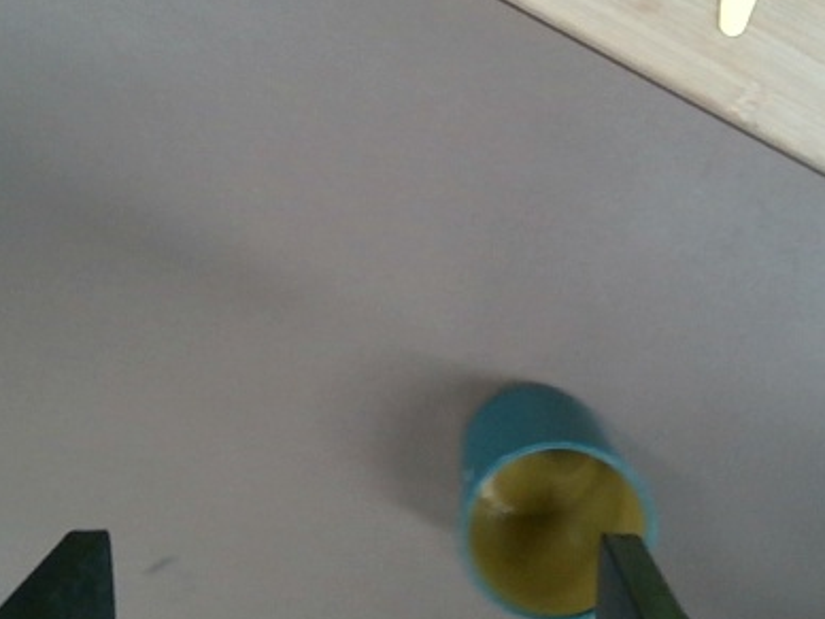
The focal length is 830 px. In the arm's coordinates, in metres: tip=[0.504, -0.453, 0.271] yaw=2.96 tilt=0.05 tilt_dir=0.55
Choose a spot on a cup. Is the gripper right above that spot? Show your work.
Cup: at (553, 528)
Where the gripper would land: (405, 324)
Gap right in the image ≈ 0.076 m
Gap up in the image ≈ -0.104 m
Image right, in the arm's axes = (cos(yaw), sin(yaw)) = (cos(2.96), sin(2.96)) = (-0.984, 0.181)
Image up, in the arm's axes = (-sin(yaw), cos(yaw)) = (-0.181, -0.984)
Move = gap right × image right + gap up × image up = 0.076 × (-0.984, 0.181) + (-0.104) × (-0.181, -0.984) = (-0.056, 0.116) m
Target = tip + move = (0.504, -0.453) + (-0.056, 0.116) = (0.448, -0.337) m
Distance to move = √((-0.056)² + 0.116²) = 0.129 m
Lined up (within 0.02 m)? 0.129 ≥ 0.02, so no
